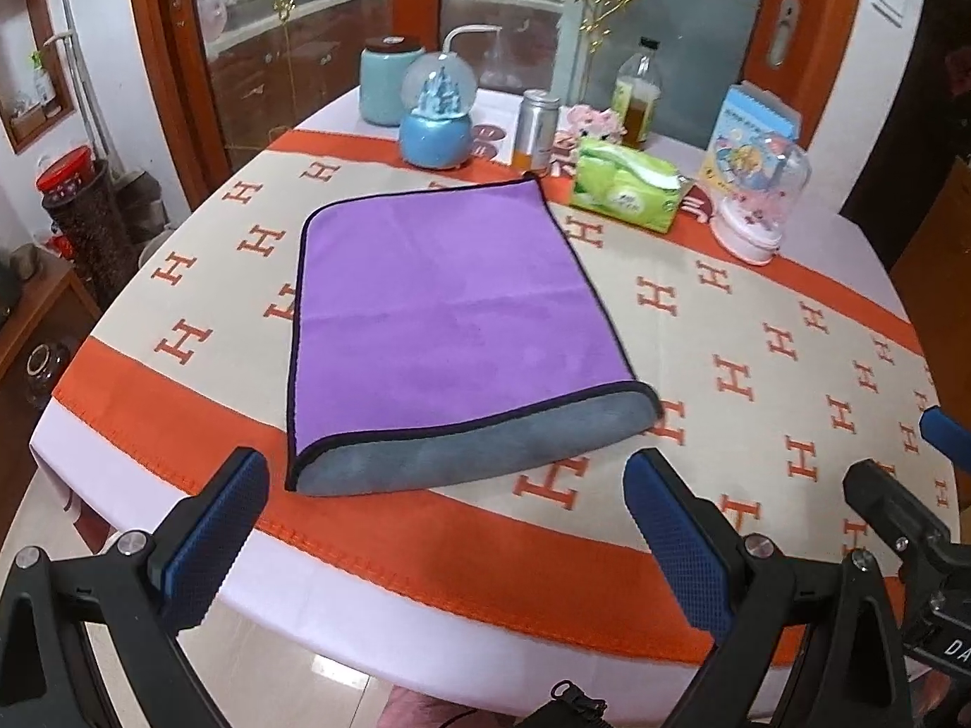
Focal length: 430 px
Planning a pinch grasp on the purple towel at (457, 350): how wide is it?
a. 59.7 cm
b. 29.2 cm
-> b
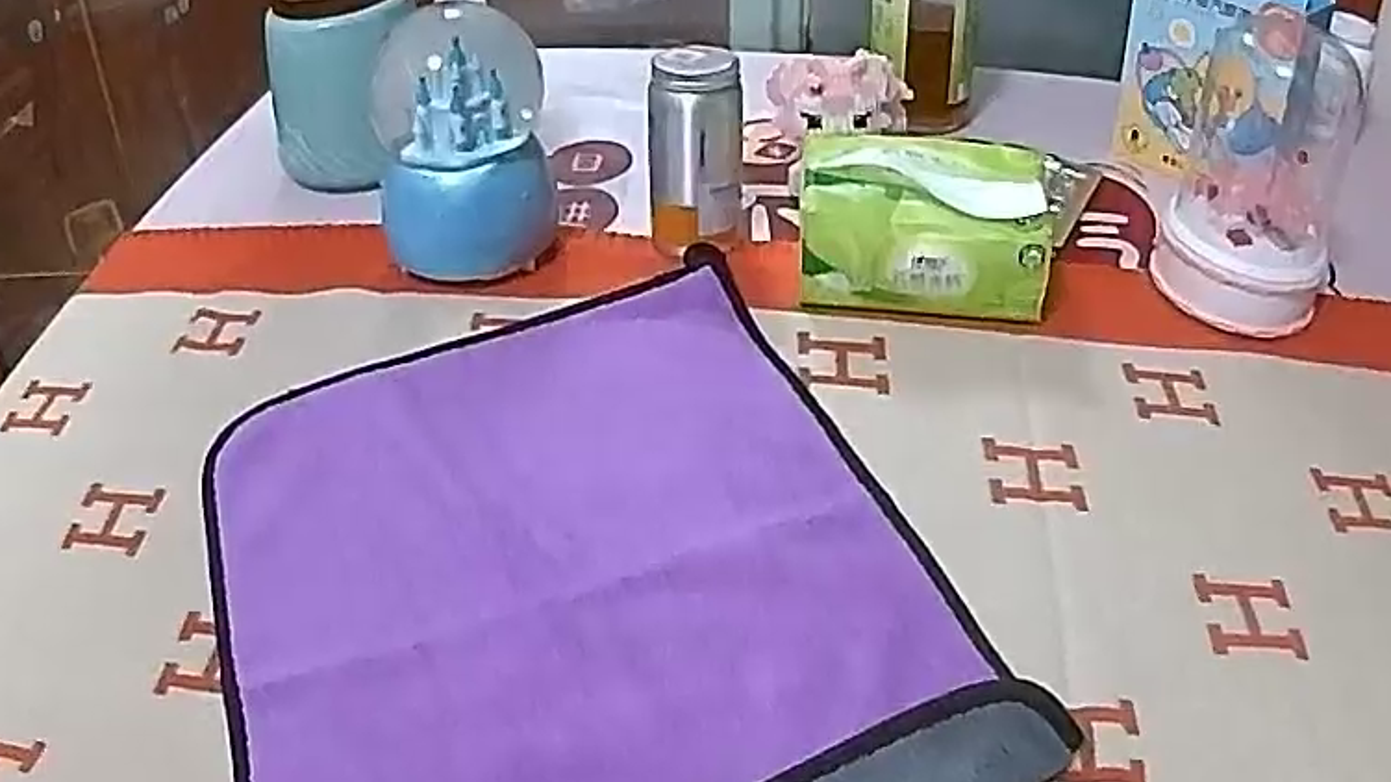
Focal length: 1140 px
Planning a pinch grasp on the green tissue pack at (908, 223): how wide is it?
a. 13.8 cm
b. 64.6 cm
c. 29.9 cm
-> a
